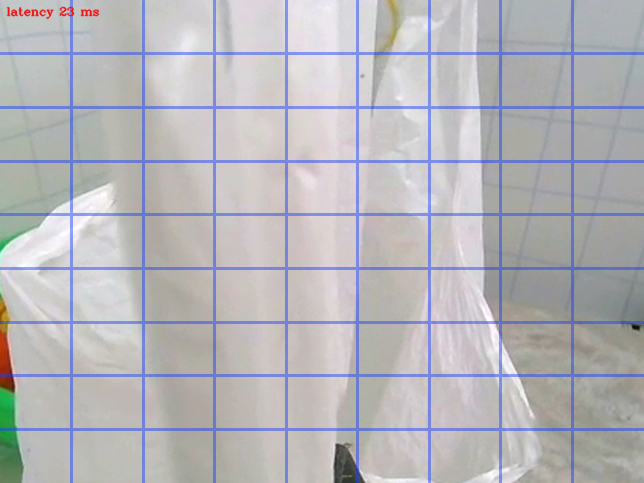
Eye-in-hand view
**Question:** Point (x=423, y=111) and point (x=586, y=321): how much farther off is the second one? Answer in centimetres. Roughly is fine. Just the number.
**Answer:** 47

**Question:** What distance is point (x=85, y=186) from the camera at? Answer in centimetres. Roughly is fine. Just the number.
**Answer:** 76

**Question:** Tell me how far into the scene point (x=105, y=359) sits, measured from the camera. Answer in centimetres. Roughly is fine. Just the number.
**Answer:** 16

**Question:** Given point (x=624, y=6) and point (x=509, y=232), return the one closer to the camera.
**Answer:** point (x=624, y=6)

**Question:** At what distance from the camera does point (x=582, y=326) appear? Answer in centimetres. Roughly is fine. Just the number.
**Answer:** 67

